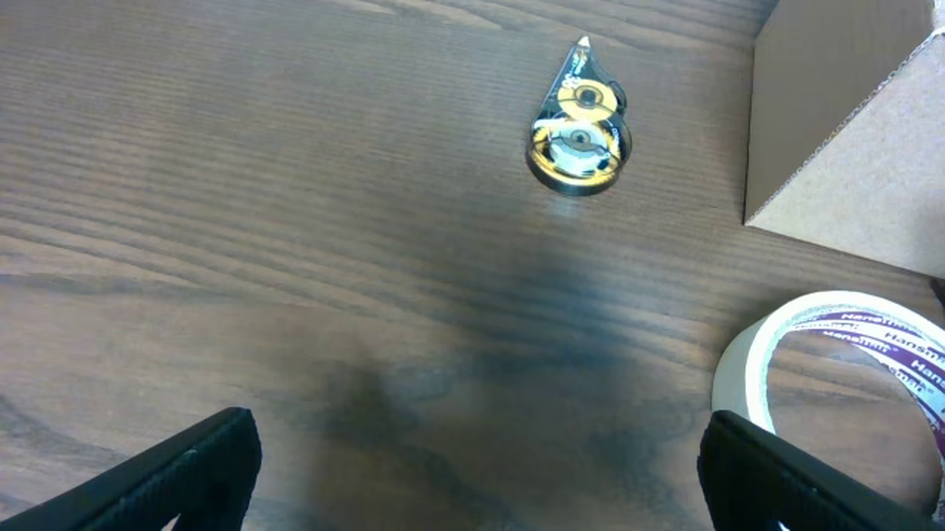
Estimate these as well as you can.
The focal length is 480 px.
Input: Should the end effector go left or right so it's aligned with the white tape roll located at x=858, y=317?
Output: right
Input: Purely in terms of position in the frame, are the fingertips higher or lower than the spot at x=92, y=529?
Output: higher
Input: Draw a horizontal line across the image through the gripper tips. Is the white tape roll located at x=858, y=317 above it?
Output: yes
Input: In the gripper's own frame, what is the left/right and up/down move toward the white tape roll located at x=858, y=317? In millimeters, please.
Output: 141 right; 22 down
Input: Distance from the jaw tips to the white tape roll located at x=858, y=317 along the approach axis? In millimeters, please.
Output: 78
